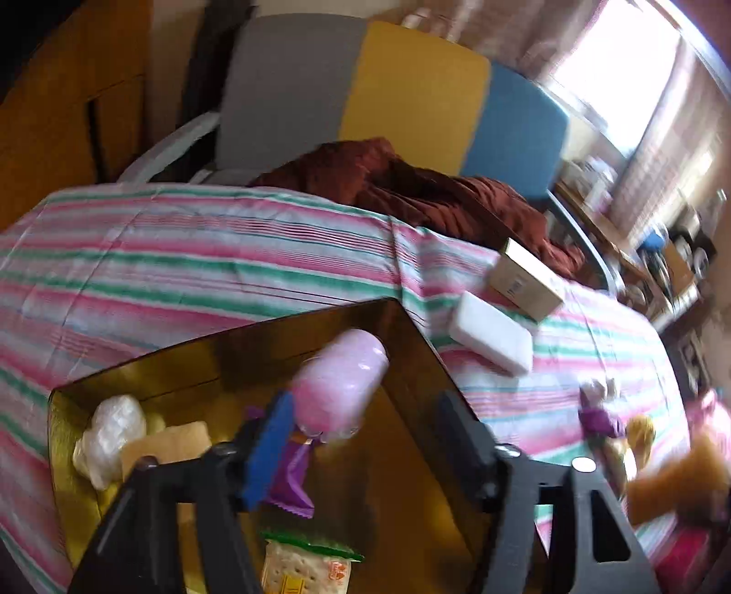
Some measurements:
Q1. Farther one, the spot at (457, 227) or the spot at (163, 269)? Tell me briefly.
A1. The spot at (457, 227), by depth.

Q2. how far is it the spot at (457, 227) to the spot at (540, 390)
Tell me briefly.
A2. Around 30.0 centimetres, point to point.

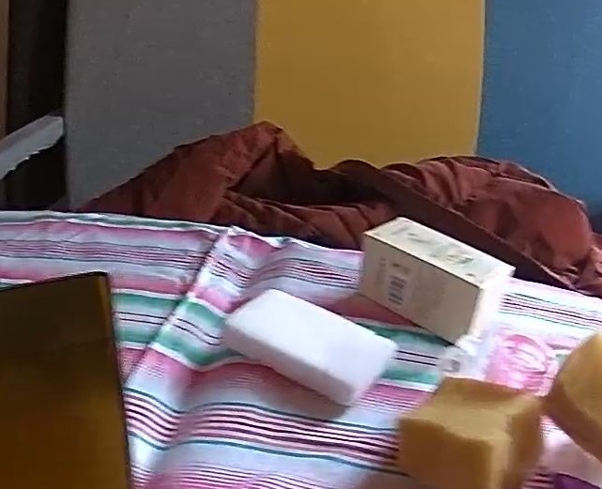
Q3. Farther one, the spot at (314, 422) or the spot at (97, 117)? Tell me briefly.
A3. The spot at (97, 117), by depth.

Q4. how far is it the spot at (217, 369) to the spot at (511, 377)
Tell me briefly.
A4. Around 18.0 centimetres, point to point.

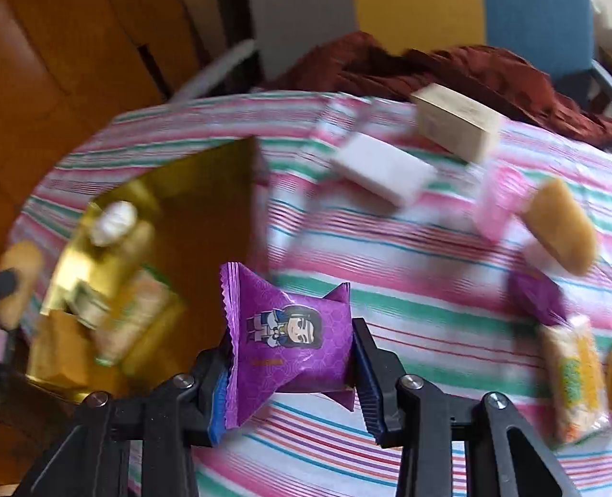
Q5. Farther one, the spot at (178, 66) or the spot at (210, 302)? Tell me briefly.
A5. The spot at (178, 66), by depth.

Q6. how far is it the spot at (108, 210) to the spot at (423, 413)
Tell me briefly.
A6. Around 41.3 centimetres, point to point.

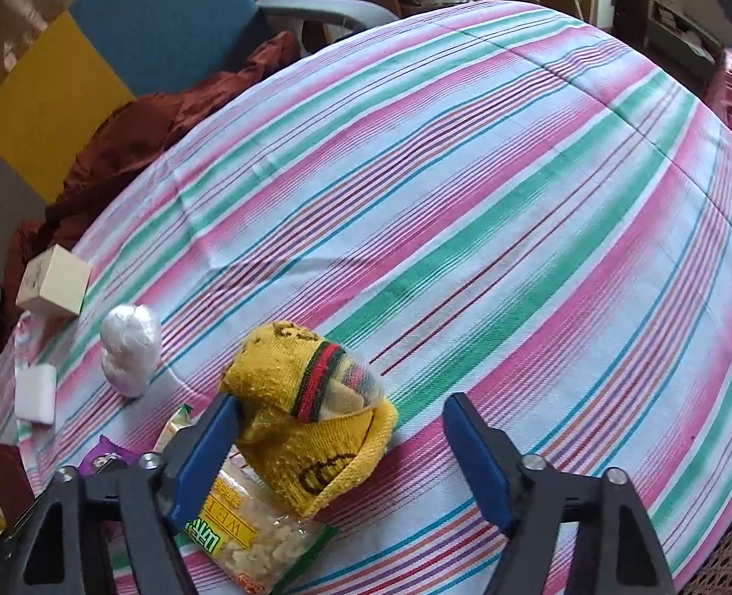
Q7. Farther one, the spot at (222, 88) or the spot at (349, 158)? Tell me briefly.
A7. The spot at (222, 88), by depth.

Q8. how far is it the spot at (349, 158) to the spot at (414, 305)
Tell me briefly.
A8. Around 11.3 centimetres, point to point.

